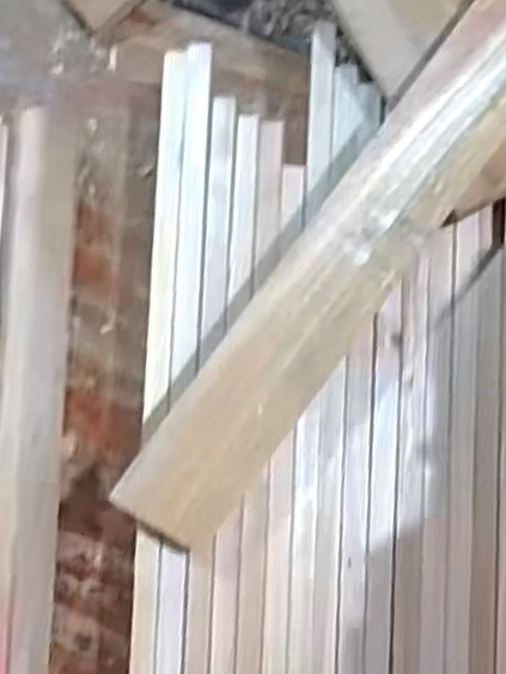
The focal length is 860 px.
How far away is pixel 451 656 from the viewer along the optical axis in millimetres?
472

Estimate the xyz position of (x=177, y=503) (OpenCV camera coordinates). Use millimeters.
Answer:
(-41, 91, 466)

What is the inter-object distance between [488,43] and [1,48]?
33.5cm

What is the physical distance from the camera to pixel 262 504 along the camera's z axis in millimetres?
495

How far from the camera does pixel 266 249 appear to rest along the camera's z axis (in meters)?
0.525

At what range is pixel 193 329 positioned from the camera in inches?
20.38

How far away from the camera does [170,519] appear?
0.465 metres

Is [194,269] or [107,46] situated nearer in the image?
[194,269]

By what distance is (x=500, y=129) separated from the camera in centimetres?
48.4

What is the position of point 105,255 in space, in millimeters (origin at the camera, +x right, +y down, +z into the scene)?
(-98, -54, 589)

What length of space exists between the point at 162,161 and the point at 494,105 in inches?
7.81

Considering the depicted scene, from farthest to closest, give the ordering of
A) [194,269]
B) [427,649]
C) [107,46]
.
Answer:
[107,46]
[194,269]
[427,649]

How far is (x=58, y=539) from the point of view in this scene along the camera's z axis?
21.65 inches

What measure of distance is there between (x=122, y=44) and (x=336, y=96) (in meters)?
0.167

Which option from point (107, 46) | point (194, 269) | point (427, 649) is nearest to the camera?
point (427, 649)

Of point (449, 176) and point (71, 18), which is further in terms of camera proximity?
point (71, 18)

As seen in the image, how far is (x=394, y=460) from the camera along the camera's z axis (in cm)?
49.5

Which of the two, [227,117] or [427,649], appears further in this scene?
[227,117]

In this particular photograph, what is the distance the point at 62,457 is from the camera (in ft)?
1.830

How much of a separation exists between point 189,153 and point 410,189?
0.142 metres

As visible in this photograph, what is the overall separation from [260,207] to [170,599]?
240mm

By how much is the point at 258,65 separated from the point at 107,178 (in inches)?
5.28

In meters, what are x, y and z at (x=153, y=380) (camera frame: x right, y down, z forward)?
(-0.059, 0.027, 0.514)
